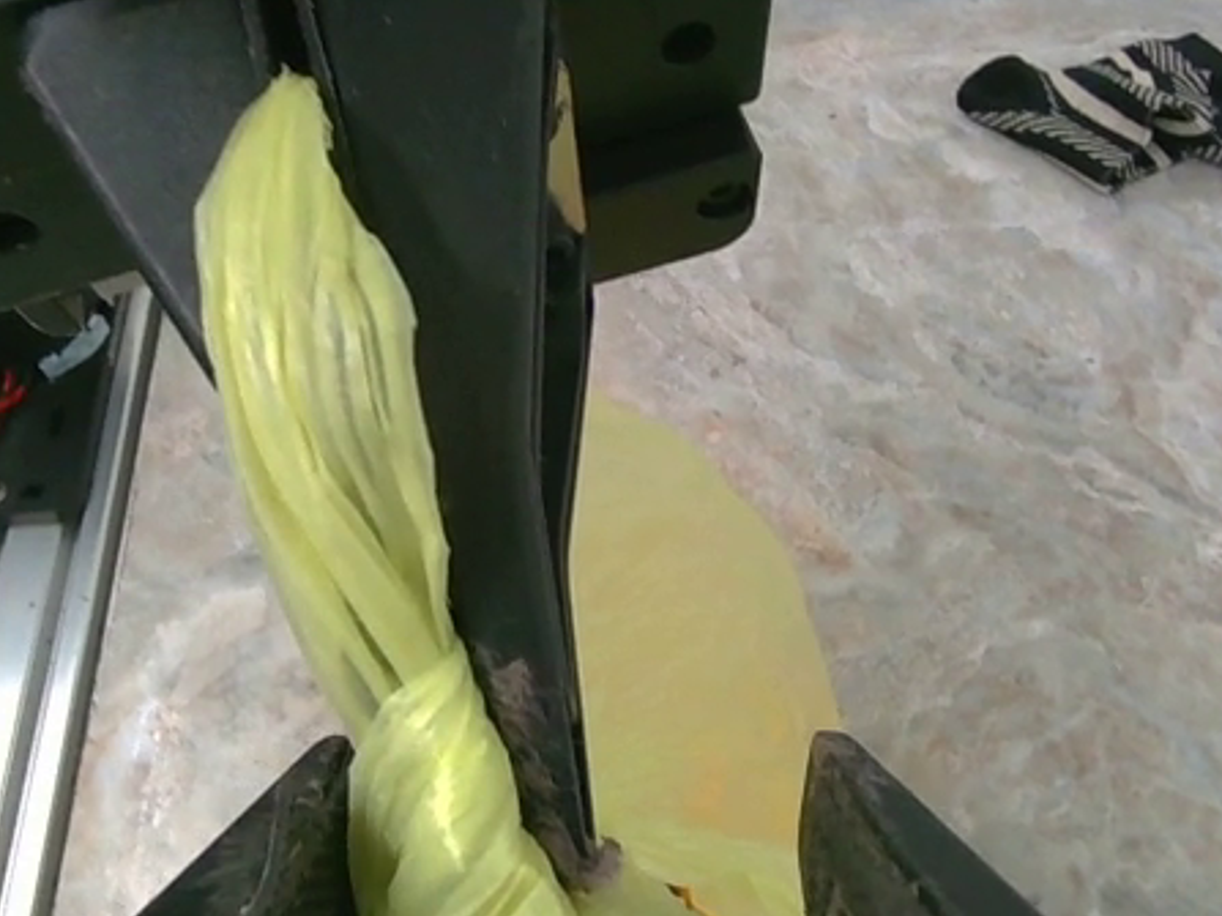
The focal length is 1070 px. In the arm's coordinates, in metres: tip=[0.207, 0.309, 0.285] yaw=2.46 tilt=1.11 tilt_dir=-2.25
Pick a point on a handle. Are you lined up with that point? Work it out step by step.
Handle: at (321, 458)
Spot straight below the gripper: (585, 794)
Offset right in the picture ≈ -0.019 m
Offset up in the picture ≈ 0.013 m
Picture right, in the arm's axes = (cos(yaw), sin(yaw)) = (cos(2.46), sin(2.46)) = (-0.777, 0.630)
Picture up, in the arm's axes = (-sin(yaw), cos(yaw)) = (-0.630, -0.777)
Move = offset right * picture right + offset up * picture up = -0.019 * (-0.777, 0.630) + 0.013 * (-0.630, -0.777) = (0.007, -0.022) m
New position = tip + move = (0.207, 0.309) + (0.007, -0.022) = (0.214, 0.287) m
Length of the move = sqrt(0.007^2 + (-0.022)^2) = 0.023 m
Lined up (within 0.02 m)? 0.023 >= 0.02, so no
